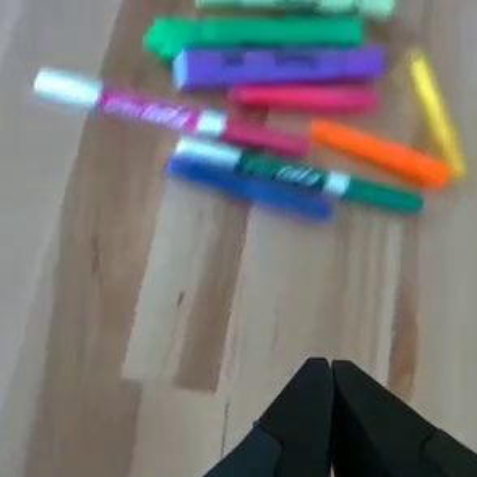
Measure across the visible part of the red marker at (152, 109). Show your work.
Physical size ~ 13.8 cm
Edges: (34, 80), (307, 148)
Apparent size = sqrt((307 - 34)**2 + (148 - 80)**2) = 281 px
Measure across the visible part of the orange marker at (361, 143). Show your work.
Physical size ~ 8.6 cm
Edges: (312, 123), (448, 180)
Apparent size = sqrt((448 - 312)**2 + (180 - 123)**2) = 147 px
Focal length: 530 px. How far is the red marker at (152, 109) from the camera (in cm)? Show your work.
Depth = focal length * physical size / apparent size = 530 * 13.8 / 281 = 26.0 cm
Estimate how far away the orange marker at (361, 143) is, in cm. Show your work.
Depth = focal length * physical size / apparent size = 530 * 8.6 / 147 = 31.0 cm
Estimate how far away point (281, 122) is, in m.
0.288
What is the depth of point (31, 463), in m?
0.216
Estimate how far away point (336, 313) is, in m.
0.274
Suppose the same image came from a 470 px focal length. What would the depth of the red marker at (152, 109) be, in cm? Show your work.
Depth = focal length * physical size / apparent size = 470 * 13.8 / 281 = 23.1 cm
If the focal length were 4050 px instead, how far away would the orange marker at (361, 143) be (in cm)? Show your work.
Depth = focal length * physical size / apparent size = 4050 * 8.6 / 147 = 236.9 cm
